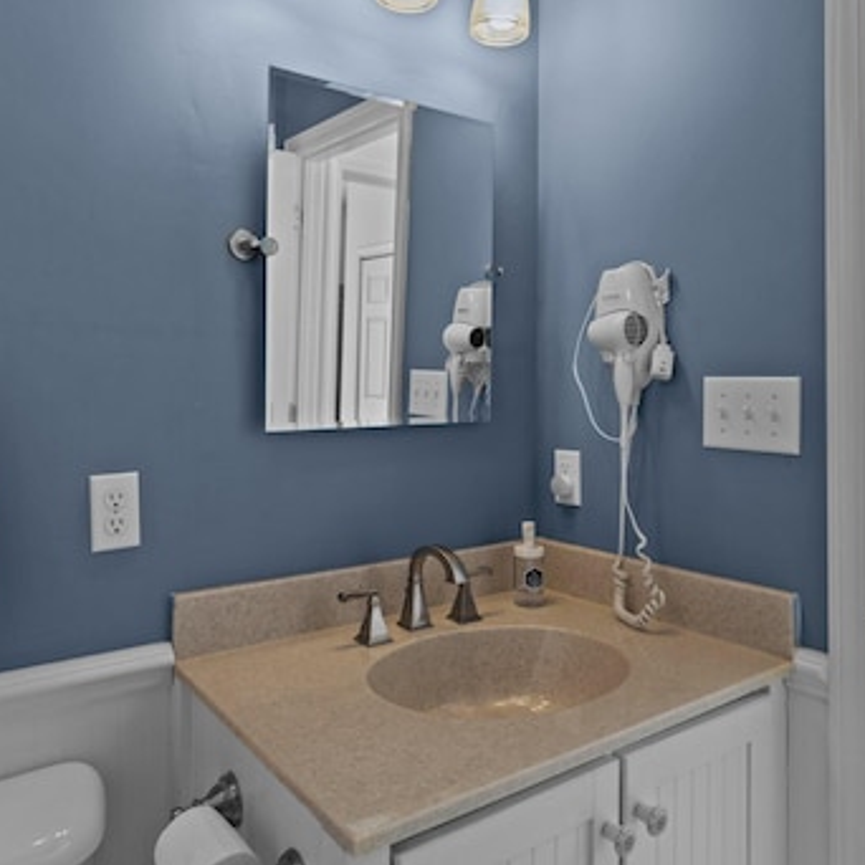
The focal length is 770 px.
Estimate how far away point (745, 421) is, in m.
1.290
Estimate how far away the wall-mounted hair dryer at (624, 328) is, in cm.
143.7
